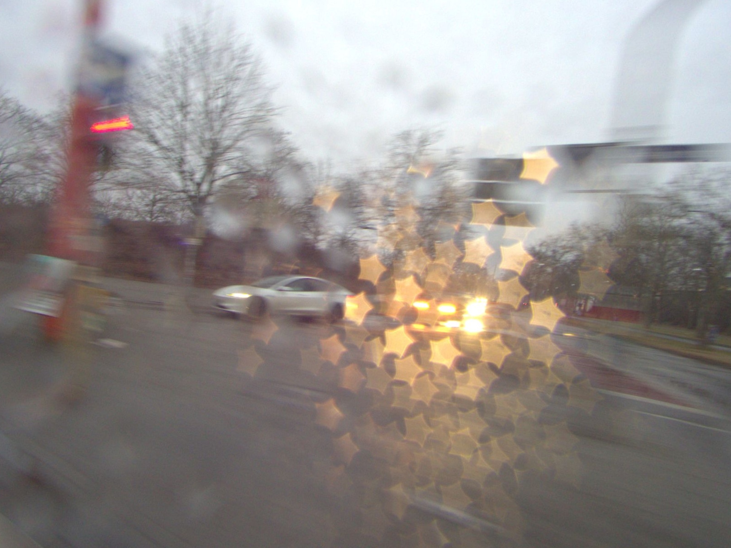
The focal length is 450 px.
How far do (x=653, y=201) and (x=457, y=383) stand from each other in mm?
3945

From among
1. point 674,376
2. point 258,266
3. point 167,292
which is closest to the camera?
point 674,376

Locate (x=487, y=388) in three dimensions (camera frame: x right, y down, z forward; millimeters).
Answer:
(2032, 1852, 7611)

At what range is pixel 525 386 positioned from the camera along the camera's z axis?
818 cm

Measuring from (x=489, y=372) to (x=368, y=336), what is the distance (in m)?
3.93

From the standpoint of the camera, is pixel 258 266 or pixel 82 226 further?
pixel 258 266

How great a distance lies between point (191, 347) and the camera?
25.5 ft

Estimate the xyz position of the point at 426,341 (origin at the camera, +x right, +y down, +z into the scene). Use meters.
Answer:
(1.64, 1.77, 12.19)

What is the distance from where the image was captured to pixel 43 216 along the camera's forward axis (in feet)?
88.0

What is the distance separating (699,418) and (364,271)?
50302mm

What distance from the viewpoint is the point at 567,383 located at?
348 inches

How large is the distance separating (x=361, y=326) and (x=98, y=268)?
1449cm

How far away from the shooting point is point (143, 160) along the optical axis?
2181cm

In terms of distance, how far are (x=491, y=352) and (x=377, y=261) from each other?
5419cm

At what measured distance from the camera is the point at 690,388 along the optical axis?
425 inches

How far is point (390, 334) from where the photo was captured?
13043mm

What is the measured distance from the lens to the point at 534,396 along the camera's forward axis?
742 cm

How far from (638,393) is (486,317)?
185 inches

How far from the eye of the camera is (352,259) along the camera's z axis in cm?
4856

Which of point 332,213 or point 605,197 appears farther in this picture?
point 332,213

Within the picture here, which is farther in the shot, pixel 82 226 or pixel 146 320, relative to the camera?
pixel 146 320

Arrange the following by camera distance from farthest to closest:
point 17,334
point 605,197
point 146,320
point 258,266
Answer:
1. point 258,266
2. point 146,320
3. point 17,334
4. point 605,197

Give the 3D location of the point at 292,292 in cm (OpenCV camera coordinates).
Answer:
(-226, 54, 1378)
